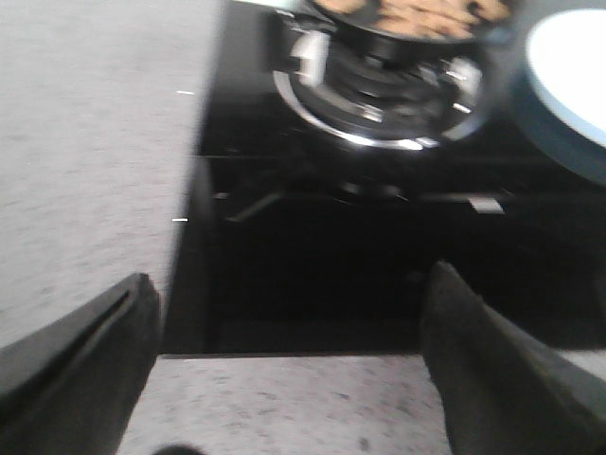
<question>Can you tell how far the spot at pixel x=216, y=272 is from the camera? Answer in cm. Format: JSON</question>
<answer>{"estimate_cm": 27.7}</answer>
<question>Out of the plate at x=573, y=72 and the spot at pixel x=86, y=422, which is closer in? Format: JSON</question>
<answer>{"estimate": "spot at pixel x=86, y=422"}</answer>
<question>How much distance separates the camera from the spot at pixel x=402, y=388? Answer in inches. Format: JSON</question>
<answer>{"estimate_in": 9.6}</answer>
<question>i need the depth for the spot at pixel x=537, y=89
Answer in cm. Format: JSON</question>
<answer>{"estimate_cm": 37.8}</answer>
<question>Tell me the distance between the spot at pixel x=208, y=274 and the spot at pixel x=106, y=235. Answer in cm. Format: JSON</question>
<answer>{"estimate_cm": 7.2}</answer>
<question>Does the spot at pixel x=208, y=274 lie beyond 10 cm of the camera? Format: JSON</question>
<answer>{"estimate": true}</answer>
